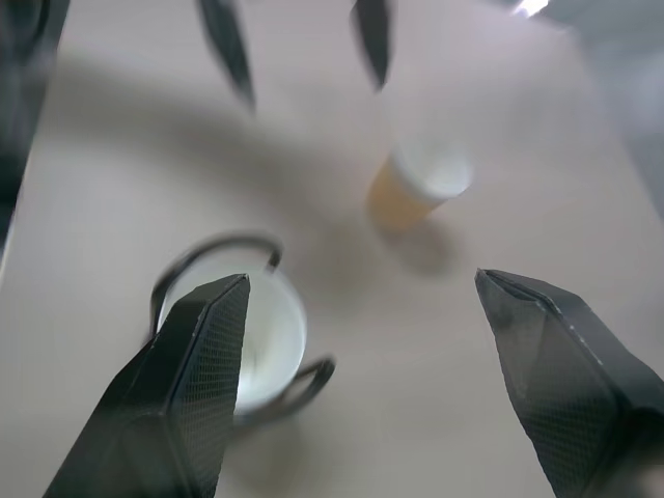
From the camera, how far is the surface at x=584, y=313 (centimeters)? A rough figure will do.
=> The surface at x=584, y=313 sits about 7cm away.
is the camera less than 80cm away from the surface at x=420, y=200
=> Yes.
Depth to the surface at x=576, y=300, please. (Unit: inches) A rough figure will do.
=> About 3in.
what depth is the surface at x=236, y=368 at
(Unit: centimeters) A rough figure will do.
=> It's about 9cm away.
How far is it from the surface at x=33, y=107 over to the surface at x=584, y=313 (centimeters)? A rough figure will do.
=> Roughly 41cm in a straight line.
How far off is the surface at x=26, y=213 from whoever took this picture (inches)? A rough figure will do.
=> It's 11in away.
